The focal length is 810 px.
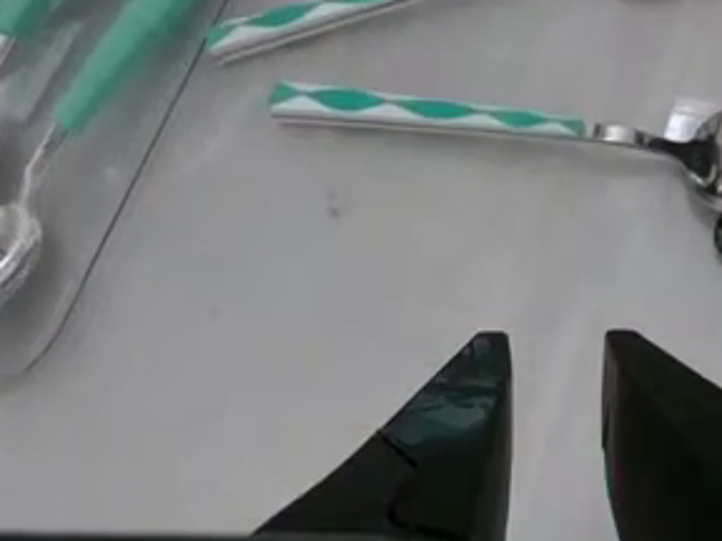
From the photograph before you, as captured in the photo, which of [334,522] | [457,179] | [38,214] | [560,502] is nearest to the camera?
[334,522]

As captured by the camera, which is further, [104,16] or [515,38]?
[104,16]

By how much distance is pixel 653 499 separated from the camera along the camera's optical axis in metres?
0.08

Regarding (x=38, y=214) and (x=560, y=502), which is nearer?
(x=560, y=502)

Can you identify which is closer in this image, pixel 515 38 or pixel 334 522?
pixel 334 522

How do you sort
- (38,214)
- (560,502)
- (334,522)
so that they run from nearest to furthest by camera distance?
(334,522) → (560,502) → (38,214)

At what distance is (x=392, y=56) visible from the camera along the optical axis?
0.851 ft

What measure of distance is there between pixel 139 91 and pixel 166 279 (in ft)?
0.23

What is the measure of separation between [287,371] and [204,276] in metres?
0.04

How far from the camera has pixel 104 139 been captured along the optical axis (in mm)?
277

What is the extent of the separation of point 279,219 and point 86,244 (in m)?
0.06

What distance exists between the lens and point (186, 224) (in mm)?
258

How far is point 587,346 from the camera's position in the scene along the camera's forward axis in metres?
0.20

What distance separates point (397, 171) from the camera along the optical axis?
0.24m

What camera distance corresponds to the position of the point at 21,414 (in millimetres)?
249

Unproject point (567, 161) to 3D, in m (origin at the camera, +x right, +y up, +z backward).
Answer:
(0.059, 0.031, -0.226)

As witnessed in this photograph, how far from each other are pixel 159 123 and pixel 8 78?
60mm

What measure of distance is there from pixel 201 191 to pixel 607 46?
0.13 metres

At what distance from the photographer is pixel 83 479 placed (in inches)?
9.25

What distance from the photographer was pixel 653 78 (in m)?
0.23

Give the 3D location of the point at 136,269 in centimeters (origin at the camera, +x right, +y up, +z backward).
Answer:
(-6.7, 0.1, -25.6)

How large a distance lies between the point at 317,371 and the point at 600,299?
0.259 ft

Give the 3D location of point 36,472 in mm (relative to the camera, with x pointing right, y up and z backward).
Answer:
(-88, -55, -240)
